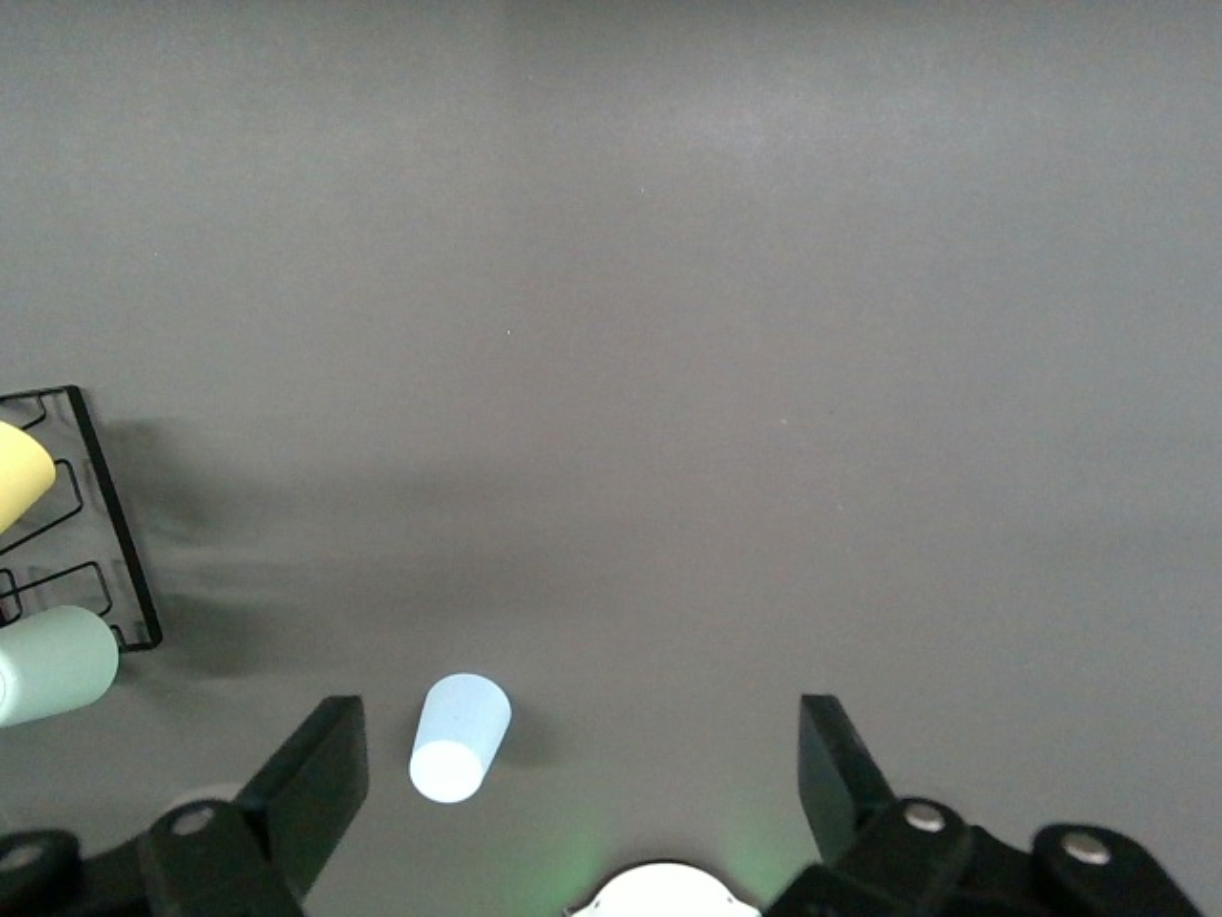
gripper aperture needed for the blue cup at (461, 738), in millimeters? About 66 millimeters.
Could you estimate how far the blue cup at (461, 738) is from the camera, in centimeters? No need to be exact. About 57 centimeters.
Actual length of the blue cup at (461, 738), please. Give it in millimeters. About 106 millimeters.
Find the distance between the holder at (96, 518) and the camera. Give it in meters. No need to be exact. About 0.60 meters.
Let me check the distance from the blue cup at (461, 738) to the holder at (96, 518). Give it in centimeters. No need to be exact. About 35 centimeters.
